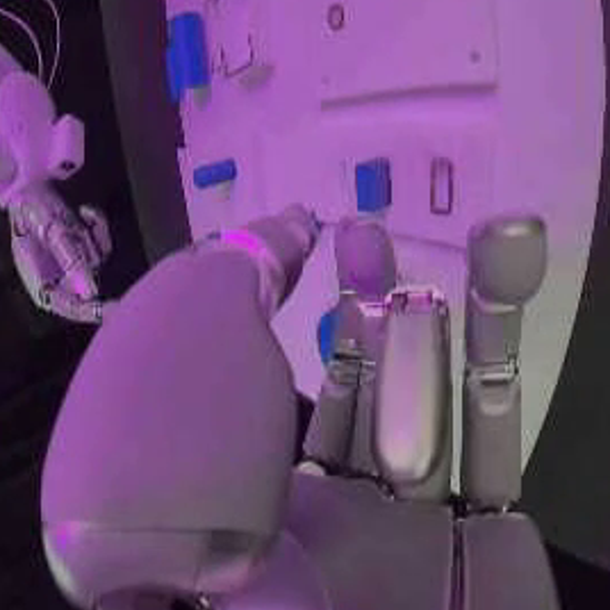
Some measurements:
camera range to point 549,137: 107 mm
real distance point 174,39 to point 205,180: 125 mm
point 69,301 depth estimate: 246 mm
